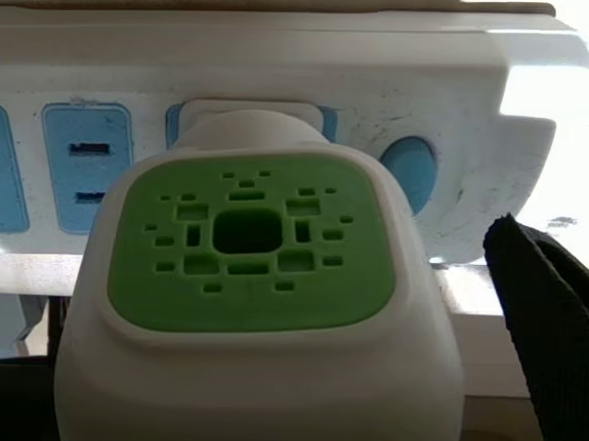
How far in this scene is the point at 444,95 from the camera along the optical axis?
0.431 ft

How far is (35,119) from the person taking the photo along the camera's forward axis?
12.1cm

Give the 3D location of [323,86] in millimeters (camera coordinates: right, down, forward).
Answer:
(5, -25, 127)

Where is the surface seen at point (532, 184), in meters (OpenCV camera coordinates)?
(0.048, -0.007, 0.147)

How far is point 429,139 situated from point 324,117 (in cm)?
2.2

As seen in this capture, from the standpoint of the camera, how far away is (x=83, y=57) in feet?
0.389

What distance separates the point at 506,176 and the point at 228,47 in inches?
2.48

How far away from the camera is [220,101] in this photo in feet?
0.405

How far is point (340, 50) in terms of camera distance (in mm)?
128

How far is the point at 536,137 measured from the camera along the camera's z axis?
14.0 cm

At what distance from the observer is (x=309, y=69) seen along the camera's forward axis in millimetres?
125

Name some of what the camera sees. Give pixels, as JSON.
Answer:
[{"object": "white power strip", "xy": [179, 72]}]

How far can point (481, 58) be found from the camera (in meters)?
0.131
